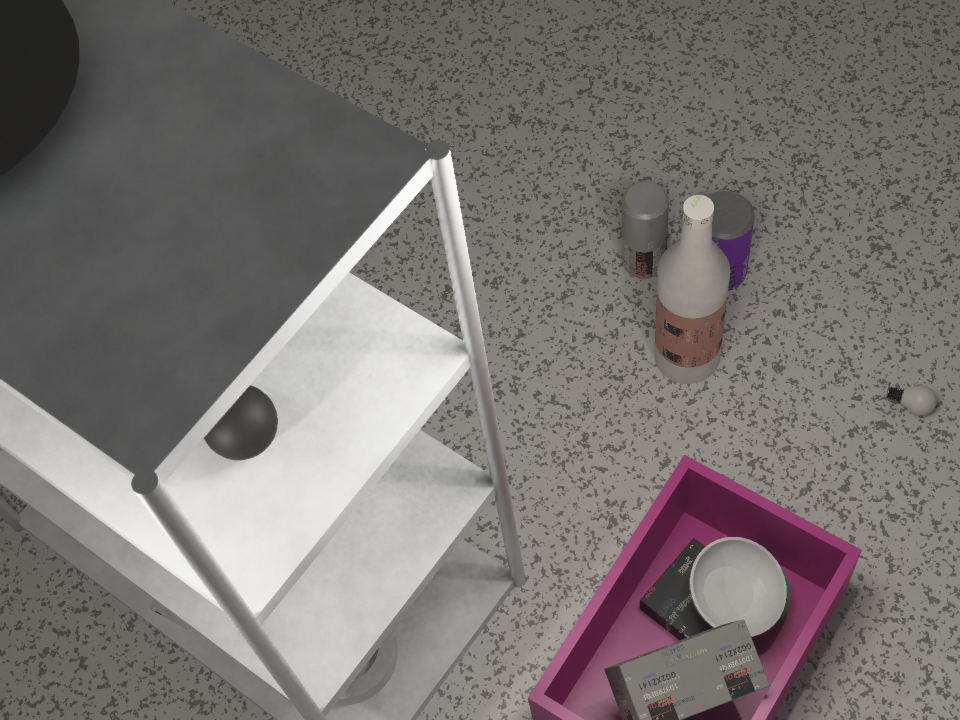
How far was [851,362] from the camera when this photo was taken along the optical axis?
164.9 centimetres

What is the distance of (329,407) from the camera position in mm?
1091

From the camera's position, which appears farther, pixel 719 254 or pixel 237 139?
pixel 719 254

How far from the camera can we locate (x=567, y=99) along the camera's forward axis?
6.134 feet

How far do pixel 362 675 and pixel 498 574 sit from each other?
0.597 feet

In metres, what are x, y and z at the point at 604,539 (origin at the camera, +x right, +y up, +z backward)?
(0.136, -0.197, -1.572)

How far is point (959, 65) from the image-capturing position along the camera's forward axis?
1840 millimetres

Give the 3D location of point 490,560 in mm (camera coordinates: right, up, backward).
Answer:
(11, -217, -1553)

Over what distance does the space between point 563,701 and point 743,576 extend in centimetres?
22.6

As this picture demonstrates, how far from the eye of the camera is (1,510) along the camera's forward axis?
1.587m

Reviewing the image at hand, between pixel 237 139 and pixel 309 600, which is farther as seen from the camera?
pixel 309 600

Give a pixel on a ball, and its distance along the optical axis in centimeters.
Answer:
(245, 427), 103.3 centimeters

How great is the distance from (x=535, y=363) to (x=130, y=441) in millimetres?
918

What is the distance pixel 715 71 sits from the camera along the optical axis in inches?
73.62

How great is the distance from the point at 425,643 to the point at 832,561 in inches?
16.92

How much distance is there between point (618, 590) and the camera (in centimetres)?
145.7

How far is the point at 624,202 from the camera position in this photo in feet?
5.327

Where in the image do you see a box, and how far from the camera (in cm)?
(688,675), 133.1 cm

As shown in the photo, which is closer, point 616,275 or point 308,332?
point 308,332
